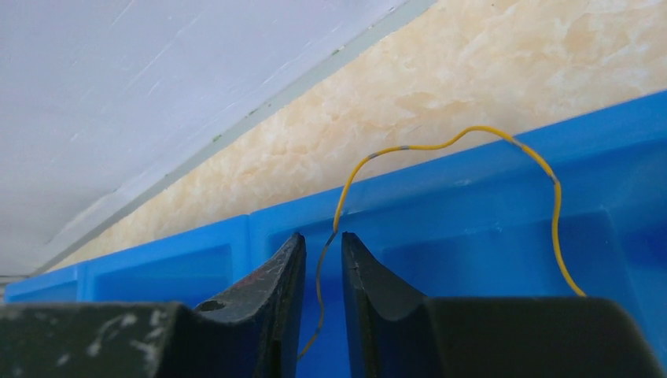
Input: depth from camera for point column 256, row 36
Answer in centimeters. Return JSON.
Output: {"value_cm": 28.4}
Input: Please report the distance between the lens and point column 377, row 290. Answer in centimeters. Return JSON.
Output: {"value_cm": 8.4}
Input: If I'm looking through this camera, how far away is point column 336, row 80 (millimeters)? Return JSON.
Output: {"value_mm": 283}
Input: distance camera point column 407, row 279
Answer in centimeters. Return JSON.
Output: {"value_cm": 21.5}
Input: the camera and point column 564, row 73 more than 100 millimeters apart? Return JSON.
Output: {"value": true}
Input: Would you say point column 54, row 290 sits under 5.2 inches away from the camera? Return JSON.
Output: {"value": false}
